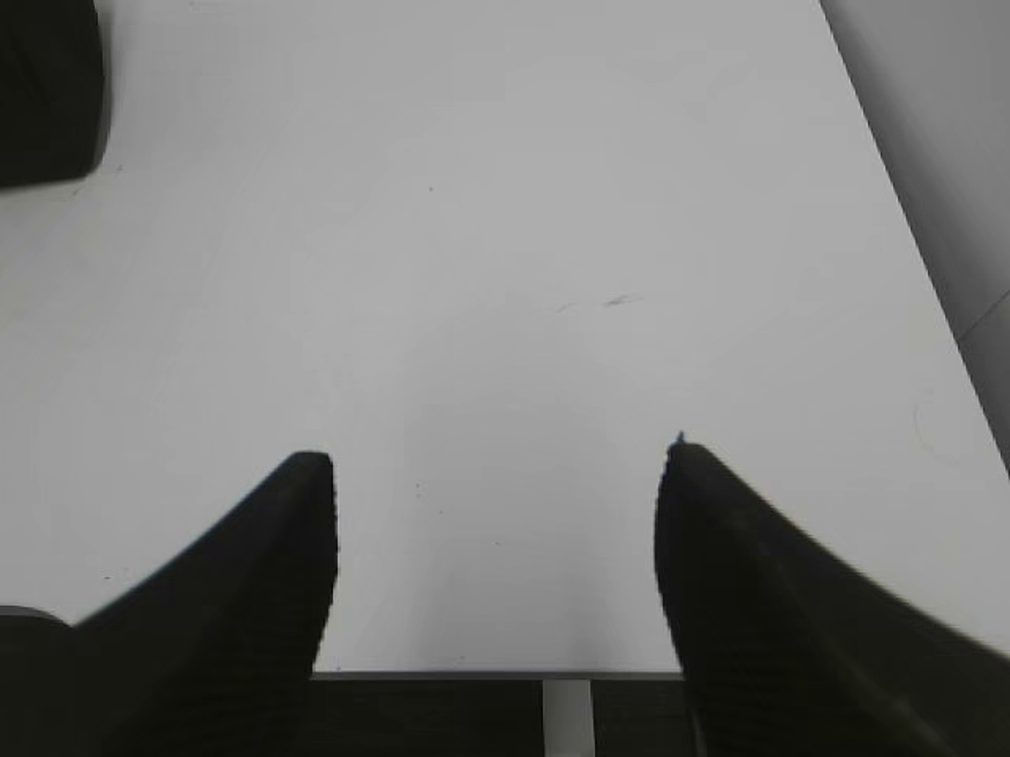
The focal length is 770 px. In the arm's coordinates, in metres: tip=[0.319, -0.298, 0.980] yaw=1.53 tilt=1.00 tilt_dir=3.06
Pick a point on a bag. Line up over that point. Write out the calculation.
Bag: at (48, 87)
Spot straight below the gripper: (462, 694)
Gap right in the image ≈ -0.181 m
Gap up in the image ≈ 0.233 m
Image right, in the arm's axes = (cos(yaw), sin(yaw)) = (cos(1.53), sin(1.53)) = (0.041, 0.999)
Image up, in the arm's axes = (-sin(yaw), cos(yaw)) = (-0.999, 0.041)
Move = gap right * image right + gap up * image up = -0.181 * (0.041, 0.999) + 0.233 * (-0.999, 0.041) = (-0.240, -0.171) m
New position = tip + move = (0.319, -0.298) + (-0.240, -0.171) = (0.079, -0.469) m
Length of the move = sqrt((-0.240)^2 + (-0.171)^2) = 0.295 m
Lined up before the move (within 0.02 m)? 0.295 >= 0.02, so no
